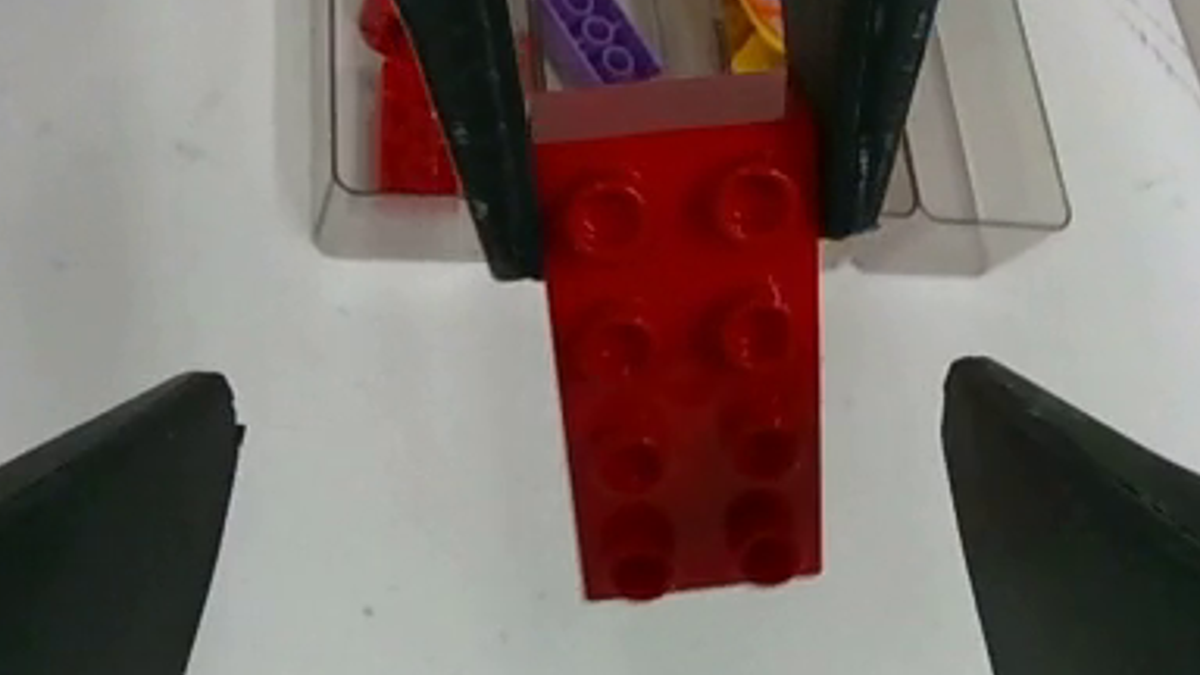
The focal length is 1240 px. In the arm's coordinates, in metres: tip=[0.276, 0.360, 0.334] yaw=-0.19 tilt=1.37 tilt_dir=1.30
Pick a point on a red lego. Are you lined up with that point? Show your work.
Red lego: pixel (685, 382)
Spot straight below the gripper: (587, 392)
Offset right in the picture ≈ 0.011 m
Offset up in the picture ≈ 0.001 m
Picture right, in the arm's axes = (cos(yaw), sin(yaw)) = (cos(-0.19), sin(-0.19)) = (0.982, -0.189)
Picture up, in the arm's axes = (-sin(yaw), cos(yaw)) = (0.189, 0.982)
Move = offset right × picture right + offset up × picture up = 0.011 × (0.982, -0.189) + 0.001 × (0.189, 0.982) = (0.011, -0.001) m
Goal = tip + move = (0.276, 0.360) + (0.011, -0.001) = (0.287, 0.359) m
Length of the move = √(0.011² + (-0.001)²) = 0.011 m
Lined up (within 0.02 m)? 0.011 < 0.02, so yes
